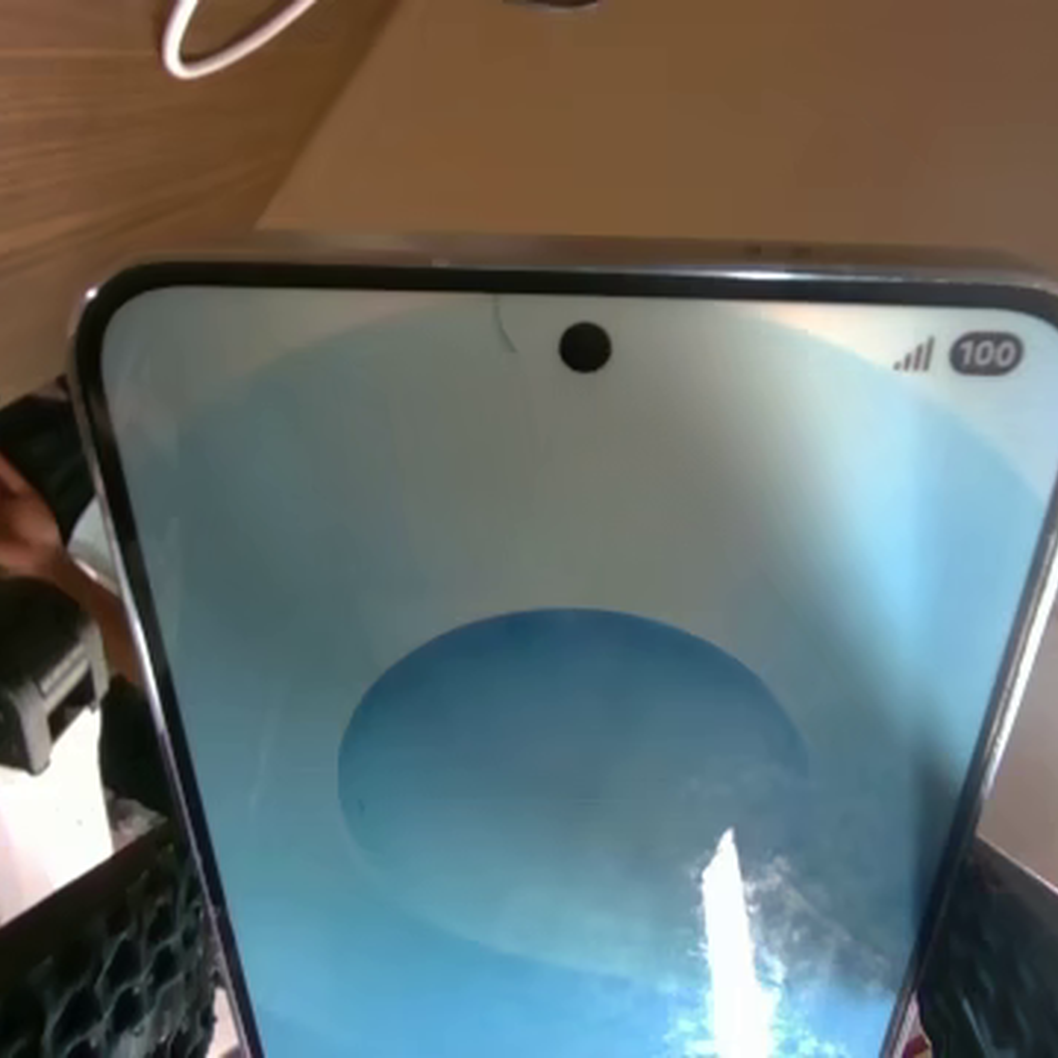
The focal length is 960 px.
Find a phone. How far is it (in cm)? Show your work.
Pixel: (595, 512)
Edges: (142, 649), (1033, 649)
Size in pixels = 1033 - 142 = 891 px
Real size ~ 6.9 cm
Depth = focal length * real size / size in pixels = 960 * 6.9 / 891 = 7.4 cm
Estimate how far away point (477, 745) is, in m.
0.078
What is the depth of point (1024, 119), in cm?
78.1
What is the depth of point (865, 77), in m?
0.780
